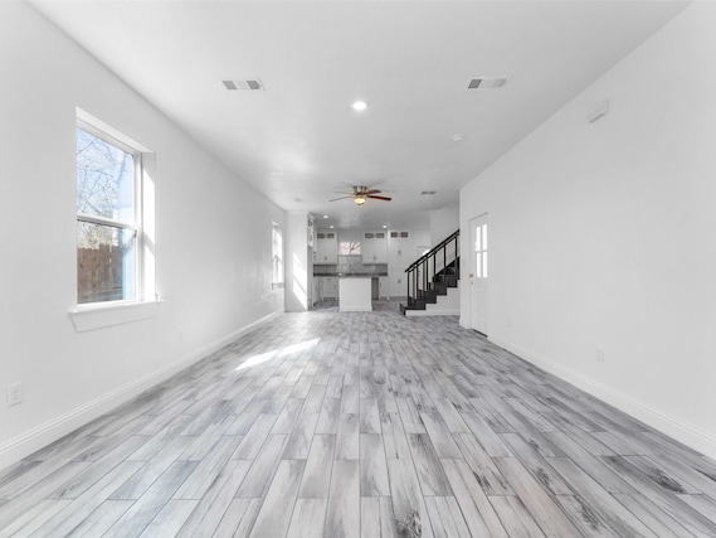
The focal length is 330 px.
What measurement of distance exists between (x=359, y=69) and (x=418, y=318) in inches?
242

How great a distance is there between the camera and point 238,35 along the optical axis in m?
2.29

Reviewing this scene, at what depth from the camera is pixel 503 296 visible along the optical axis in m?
4.71

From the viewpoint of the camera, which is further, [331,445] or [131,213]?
[131,213]

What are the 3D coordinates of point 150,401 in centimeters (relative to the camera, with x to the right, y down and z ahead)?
(-178, 113, 286)

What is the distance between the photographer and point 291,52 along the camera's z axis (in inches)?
96.2

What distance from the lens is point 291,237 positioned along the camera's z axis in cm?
917

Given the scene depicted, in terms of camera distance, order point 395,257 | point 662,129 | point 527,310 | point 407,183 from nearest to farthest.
point 662,129
point 527,310
point 407,183
point 395,257

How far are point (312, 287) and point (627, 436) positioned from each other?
925 centimetres

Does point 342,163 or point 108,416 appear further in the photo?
point 342,163

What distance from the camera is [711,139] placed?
1.92 m

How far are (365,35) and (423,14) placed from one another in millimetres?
410

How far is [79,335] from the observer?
2.44 m

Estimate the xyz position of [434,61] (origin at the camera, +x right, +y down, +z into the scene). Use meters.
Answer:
(0.60, -1.61, 2.55)

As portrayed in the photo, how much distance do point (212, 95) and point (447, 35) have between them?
2099mm

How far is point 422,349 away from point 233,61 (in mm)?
3945

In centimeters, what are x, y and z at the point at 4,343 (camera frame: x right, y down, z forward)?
(-200, 42, 190)

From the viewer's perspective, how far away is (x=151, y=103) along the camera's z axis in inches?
128

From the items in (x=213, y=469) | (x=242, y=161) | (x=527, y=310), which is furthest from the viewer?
(x=242, y=161)

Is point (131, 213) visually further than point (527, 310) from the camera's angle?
No

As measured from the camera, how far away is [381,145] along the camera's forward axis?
14.0 feet

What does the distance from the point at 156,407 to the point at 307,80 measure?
2984mm

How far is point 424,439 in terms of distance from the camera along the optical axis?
7.08 feet
